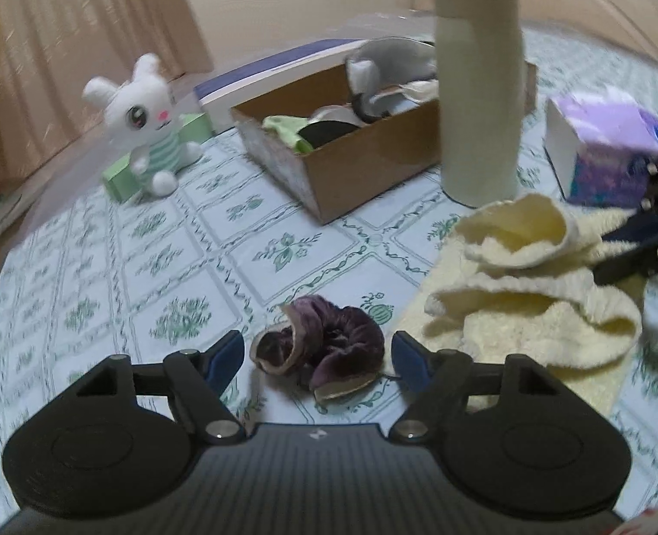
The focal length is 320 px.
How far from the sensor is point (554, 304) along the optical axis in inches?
5.01

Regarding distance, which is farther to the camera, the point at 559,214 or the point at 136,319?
the point at 136,319

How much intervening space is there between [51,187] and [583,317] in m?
1.09

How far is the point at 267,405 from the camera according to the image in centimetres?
16.0

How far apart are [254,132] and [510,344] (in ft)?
0.92

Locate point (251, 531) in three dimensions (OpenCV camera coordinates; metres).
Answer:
(-0.011, 0.038, 0.033)

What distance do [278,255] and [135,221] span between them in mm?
226

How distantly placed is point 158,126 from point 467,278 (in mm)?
381

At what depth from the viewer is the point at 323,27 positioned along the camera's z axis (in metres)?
1.20

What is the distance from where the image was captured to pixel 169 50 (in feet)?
4.45

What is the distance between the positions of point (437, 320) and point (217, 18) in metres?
1.38

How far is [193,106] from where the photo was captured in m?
0.63

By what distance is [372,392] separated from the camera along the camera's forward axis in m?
0.15

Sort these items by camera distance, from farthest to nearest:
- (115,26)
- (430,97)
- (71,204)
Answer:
(115,26)
(71,204)
(430,97)

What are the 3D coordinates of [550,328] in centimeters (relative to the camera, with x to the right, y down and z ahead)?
(10.3, 2.9, 12.2)

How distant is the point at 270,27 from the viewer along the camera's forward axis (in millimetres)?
1081

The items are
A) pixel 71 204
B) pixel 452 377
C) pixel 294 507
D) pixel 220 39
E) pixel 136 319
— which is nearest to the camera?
pixel 294 507

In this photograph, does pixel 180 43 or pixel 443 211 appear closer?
pixel 443 211

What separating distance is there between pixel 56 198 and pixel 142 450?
800 mm

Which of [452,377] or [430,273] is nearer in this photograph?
[452,377]

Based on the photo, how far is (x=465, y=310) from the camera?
0.15m

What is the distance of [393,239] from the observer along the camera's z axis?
229 millimetres

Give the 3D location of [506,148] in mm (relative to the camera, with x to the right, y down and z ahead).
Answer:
(130, -85, 197)
